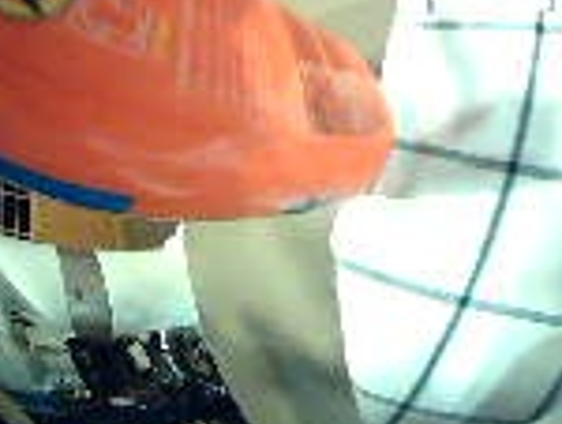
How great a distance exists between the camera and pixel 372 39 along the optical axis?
118 millimetres

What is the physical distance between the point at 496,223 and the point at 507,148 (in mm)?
30

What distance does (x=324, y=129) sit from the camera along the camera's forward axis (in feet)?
0.279

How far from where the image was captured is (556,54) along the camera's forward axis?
6.2 cm

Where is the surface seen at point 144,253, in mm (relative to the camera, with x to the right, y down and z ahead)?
(-192, 74, 427)

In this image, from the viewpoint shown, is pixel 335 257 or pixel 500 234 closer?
pixel 500 234

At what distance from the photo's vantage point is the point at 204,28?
57 mm

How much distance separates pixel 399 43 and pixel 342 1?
0.167ft

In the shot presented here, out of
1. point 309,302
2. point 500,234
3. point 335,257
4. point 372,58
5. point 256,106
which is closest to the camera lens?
point 256,106

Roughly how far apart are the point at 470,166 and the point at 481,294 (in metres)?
0.054

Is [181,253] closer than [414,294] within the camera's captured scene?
No

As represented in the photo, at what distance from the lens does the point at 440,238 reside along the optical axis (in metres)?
0.113

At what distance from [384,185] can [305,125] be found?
0.063 meters

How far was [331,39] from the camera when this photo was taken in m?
0.106

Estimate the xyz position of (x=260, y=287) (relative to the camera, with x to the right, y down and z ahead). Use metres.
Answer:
(-0.014, 0.047, 0.195)

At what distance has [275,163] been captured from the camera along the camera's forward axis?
7.2cm

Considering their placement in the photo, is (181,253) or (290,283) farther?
(181,253)

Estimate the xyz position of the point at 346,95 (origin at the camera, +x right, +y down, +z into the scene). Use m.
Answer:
(0.024, -0.042, 0.098)

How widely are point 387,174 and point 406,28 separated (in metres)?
0.071

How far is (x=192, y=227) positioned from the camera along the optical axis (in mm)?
244

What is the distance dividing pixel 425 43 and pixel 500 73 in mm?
38

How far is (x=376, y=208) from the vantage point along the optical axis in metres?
0.129

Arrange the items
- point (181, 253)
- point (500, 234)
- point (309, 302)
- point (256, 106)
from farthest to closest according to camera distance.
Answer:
point (181, 253) → point (309, 302) → point (500, 234) → point (256, 106)
